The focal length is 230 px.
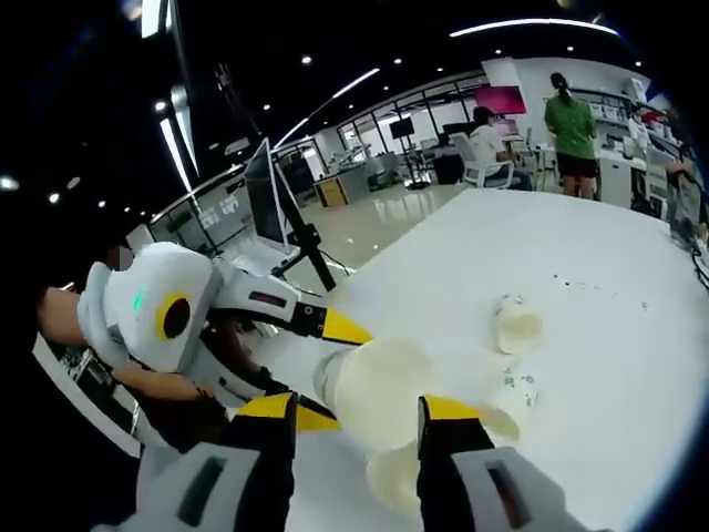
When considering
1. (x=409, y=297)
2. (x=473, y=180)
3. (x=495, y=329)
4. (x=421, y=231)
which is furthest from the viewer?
(x=473, y=180)

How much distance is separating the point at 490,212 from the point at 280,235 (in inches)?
26.44

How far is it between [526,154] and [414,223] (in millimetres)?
2495

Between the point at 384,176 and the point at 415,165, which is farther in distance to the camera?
the point at 384,176

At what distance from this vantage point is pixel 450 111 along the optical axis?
3.611m

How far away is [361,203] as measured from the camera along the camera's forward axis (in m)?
4.470

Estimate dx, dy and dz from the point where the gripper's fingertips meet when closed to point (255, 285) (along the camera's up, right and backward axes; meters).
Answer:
(0.055, -0.086, -0.034)

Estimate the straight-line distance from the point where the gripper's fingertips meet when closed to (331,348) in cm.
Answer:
31.7

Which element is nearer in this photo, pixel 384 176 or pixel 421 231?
pixel 421 231

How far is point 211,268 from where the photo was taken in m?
0.130

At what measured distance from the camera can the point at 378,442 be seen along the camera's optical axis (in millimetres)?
110

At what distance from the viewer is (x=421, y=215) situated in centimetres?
283.4

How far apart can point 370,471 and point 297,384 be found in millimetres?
267

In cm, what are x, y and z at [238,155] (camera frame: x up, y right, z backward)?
(319.3, -287.5, -457.7)

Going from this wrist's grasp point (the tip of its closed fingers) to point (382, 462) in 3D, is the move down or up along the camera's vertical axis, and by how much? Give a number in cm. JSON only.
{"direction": "down", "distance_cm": 9.0}

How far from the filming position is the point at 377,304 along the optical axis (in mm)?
493

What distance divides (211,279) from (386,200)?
426.8 cm

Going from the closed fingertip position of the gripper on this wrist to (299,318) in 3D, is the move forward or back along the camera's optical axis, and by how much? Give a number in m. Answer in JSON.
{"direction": "forward", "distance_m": 0.038}

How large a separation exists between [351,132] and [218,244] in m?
4.530

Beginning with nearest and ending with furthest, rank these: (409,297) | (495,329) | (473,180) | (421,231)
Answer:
(495,329)
(409,297)
(421,231)
(473,180)

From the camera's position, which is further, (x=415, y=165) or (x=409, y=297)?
(x=415, y=165)

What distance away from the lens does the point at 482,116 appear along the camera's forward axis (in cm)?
170.0

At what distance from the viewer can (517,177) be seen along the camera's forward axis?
5.296 ft

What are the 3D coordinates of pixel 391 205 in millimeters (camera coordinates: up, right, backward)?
(1316, 591, -3662)

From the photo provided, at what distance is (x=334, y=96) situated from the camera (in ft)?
11.471

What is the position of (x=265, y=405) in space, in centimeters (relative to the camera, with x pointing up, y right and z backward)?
(-5.5, -4.2, -9.2)

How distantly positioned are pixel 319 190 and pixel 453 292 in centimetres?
501.8
